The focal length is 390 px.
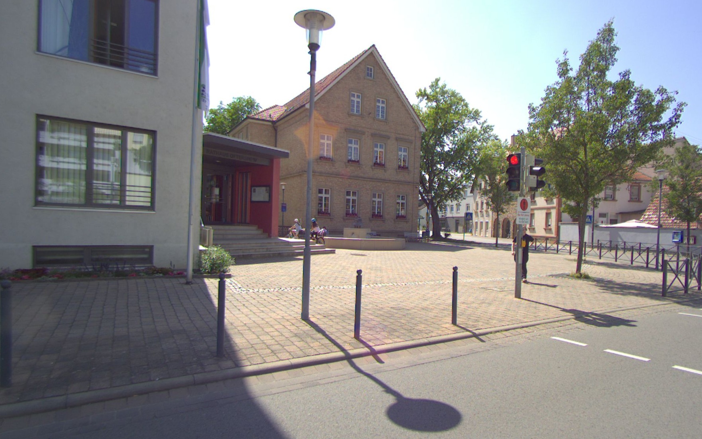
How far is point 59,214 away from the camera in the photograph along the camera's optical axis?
354 inches

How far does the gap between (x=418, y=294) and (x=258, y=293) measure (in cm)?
330

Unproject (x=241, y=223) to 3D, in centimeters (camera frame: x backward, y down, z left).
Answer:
(-1774, 18, 492)

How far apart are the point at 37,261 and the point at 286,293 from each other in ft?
20.2

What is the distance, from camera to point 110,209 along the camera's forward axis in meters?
9.51

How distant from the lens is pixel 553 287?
1006 cm

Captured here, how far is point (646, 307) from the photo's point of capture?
795 centimetres

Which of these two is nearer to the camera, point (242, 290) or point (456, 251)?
point (242, 290)

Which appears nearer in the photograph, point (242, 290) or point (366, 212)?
point (242, 290)

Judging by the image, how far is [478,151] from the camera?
133 feet

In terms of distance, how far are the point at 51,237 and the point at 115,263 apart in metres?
1.38

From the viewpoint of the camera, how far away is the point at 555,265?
16056 millimetres

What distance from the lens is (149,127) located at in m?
9.90

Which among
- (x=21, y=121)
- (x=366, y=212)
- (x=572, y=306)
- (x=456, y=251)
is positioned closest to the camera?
(x=572, y=306)

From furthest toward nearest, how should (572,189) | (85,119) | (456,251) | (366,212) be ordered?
(366,212) > (456,251) > (572,189) > (85,119)

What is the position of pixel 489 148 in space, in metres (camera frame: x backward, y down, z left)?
(-39.80, -6.96, -14.10)

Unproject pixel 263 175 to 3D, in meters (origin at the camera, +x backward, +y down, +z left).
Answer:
(-18.02, -1.93, 3.99)

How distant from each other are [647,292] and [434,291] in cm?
569

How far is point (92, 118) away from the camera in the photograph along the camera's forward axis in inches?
366

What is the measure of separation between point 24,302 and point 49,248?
421 centimetres

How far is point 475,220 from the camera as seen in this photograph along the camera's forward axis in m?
67.6

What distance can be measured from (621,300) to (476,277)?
12.2ft

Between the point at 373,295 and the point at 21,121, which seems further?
the point at 21,121
